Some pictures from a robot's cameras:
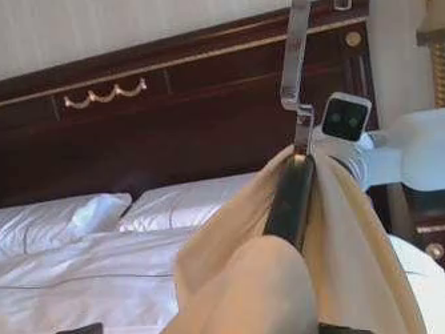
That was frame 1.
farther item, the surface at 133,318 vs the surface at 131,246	surface at 131,246
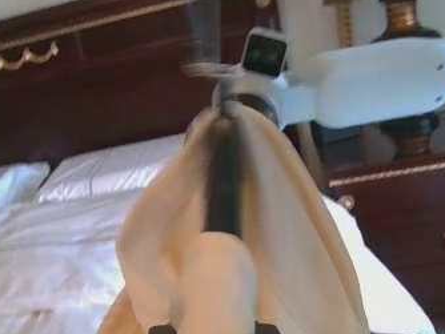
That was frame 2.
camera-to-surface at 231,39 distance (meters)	1.86
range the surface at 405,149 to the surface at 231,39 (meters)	0.70
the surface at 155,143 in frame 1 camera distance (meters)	2.03
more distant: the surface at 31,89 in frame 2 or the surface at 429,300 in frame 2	surface at 31,89 in frame 2
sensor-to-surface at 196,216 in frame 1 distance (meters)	1.56
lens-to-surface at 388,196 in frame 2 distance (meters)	1.46
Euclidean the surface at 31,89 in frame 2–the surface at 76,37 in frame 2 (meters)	0.27
